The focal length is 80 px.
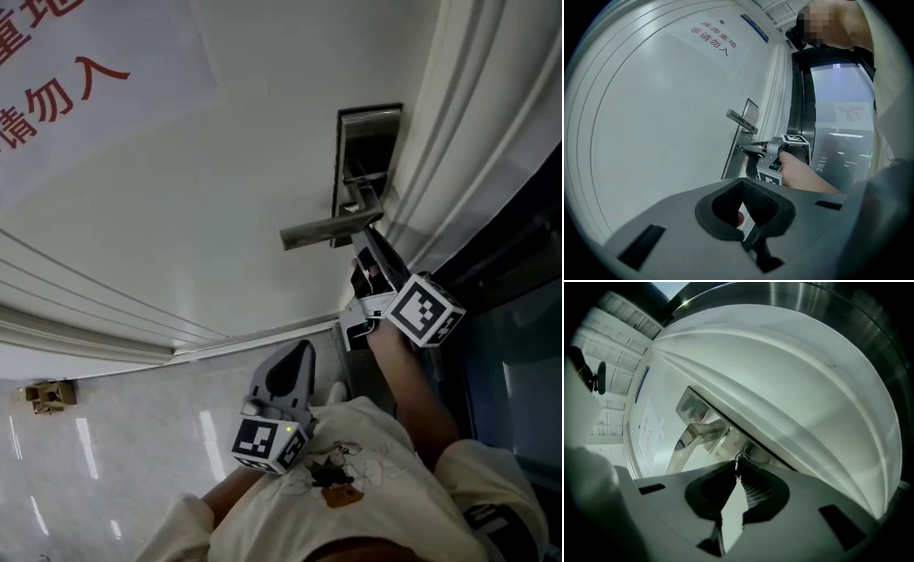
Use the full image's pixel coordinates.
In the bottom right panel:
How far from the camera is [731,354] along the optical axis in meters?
0.09

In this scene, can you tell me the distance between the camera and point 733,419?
0.12 meters

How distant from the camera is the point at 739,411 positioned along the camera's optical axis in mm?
103

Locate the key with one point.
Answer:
(738, 458)

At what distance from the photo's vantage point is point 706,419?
5.68 inches

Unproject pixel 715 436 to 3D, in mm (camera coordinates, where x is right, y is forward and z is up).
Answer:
(-38, 128, -25)

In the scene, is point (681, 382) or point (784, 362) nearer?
point (784, 362)

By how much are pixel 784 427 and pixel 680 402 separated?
0.22 metres

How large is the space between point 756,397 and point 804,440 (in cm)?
7.1

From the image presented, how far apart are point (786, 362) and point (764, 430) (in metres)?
0.08

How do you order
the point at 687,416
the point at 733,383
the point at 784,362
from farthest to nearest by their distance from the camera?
1. the point at 687,416
2. the point at 733,383
3. the point at 784,362

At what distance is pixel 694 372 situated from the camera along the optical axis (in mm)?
127

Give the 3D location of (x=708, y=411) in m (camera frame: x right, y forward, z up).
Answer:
(-0.056, 0.144, 0.018)

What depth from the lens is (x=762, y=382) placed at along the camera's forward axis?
0.274 ft

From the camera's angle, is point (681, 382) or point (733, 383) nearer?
point (733, 383)

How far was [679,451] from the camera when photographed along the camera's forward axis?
0.08 metres

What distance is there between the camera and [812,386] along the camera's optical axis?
0.205 feet
